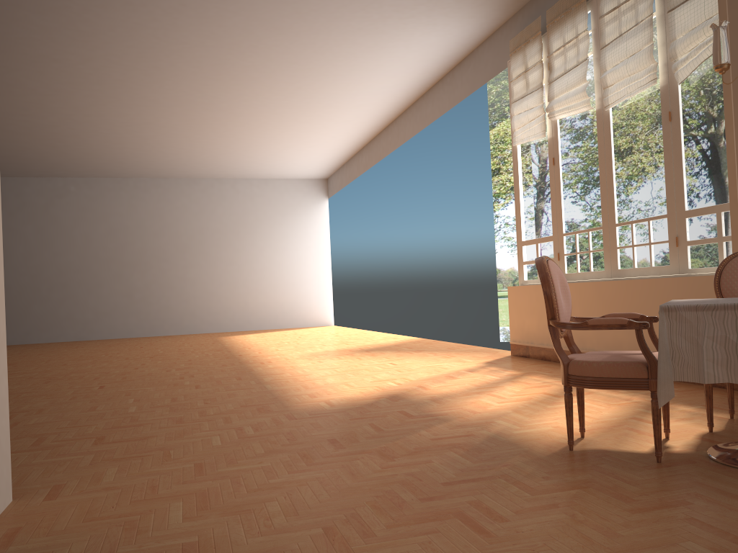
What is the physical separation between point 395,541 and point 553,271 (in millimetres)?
1613

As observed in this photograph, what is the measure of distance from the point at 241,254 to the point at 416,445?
14.0 metres

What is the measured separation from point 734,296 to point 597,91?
120 inches

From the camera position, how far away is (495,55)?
8002 millimetres

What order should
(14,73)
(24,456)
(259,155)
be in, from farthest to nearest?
(259,155), (14,73), (24,456)

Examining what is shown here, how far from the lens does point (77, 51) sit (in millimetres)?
8002

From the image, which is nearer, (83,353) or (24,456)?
(24,456)

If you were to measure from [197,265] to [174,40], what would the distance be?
30.0 ft

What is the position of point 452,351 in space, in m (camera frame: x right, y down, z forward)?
(1.09, 0.87, 8.31)

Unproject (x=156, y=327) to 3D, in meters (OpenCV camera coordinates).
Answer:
(-5.34, 1.10, 16.07)

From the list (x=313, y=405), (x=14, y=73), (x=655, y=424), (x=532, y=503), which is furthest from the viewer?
(x=14, y=73)

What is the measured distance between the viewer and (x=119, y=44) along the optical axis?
7.84 meters

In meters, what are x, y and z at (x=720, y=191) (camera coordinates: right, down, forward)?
(2.56, -0.68, 4.65)

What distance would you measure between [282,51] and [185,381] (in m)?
4.49

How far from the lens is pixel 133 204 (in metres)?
16.0

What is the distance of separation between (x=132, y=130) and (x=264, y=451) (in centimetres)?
996

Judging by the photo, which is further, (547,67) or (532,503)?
(547,67)

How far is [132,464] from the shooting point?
3127 mm

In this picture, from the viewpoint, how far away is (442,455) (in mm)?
3024

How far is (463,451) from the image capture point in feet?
10.1

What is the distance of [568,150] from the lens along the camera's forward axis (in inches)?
253

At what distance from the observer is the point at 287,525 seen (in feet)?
7.18

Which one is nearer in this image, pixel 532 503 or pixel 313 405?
pixel 532 503
